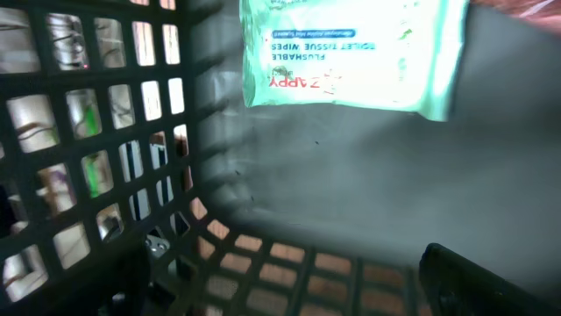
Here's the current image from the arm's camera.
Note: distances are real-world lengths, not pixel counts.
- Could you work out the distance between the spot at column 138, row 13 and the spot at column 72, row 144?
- 8.4 cm
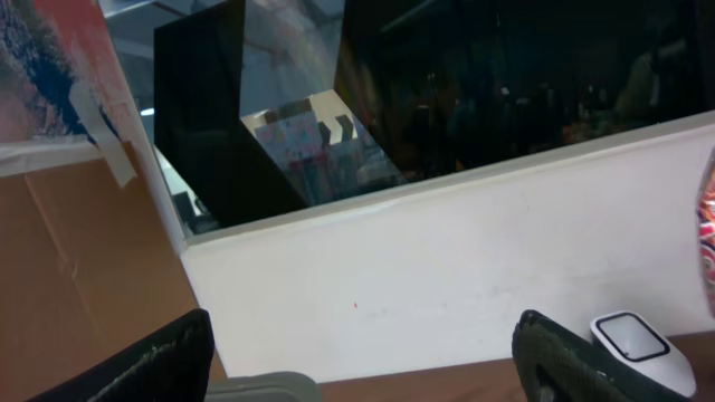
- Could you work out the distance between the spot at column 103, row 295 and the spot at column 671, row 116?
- 101.4 cm
